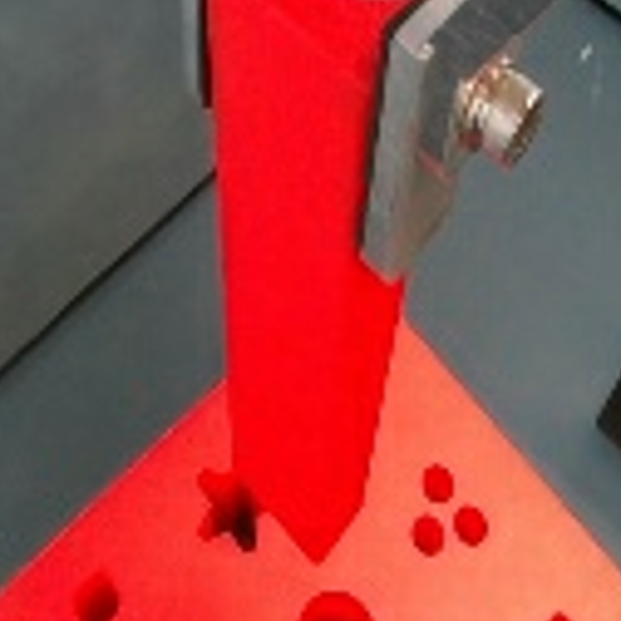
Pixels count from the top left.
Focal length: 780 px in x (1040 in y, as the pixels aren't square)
- viewer distance to point column 179, row 450: 36.0cm
- point column 234, row 199 distance to camera: 16.2cm
- estimated depth of point column 342, row 495: 22.6cm
- distant one of point column 12, row 312, point column 125, row 485: point column 12, row 312
